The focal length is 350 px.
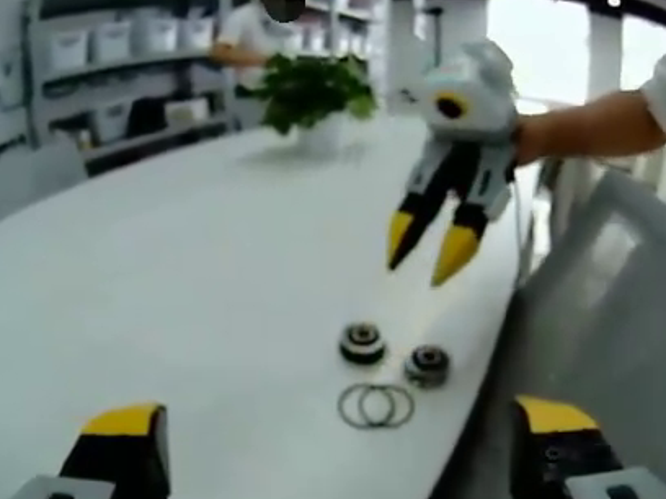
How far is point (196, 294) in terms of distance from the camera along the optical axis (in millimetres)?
395

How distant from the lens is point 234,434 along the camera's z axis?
233 mm

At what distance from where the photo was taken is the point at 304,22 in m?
2.972

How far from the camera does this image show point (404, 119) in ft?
5.316

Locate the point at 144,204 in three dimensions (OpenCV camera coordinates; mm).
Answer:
(-415, -98, 683)

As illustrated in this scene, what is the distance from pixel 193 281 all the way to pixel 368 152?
727 mm

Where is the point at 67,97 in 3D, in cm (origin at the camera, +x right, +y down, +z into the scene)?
(-193.1, -110.2, 180.0)

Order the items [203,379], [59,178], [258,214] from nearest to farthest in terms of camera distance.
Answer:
1. [203,379]
2. [258,214]
3. [59,178]

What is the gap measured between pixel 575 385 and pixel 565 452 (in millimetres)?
192

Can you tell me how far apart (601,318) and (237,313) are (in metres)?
0.353

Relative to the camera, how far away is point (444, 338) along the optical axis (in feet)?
1.058

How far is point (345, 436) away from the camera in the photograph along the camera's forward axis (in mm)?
234

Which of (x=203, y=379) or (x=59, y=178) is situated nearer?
(x=203, y=379)

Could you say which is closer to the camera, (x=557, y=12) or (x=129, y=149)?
(x=129, y=149)

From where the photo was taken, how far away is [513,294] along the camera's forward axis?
0.395 m

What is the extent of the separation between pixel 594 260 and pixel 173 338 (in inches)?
16.73

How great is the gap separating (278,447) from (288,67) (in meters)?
0.931

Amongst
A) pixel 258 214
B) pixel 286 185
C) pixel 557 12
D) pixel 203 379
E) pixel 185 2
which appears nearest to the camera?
pixel 203 379

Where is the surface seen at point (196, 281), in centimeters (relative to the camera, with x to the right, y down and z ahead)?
(-17.5, 4.1, 42.2)

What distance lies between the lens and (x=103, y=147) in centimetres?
179.6

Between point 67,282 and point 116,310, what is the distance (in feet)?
0.484

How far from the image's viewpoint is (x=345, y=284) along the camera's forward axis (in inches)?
16.19

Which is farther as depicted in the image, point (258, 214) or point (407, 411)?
point (258, 214)
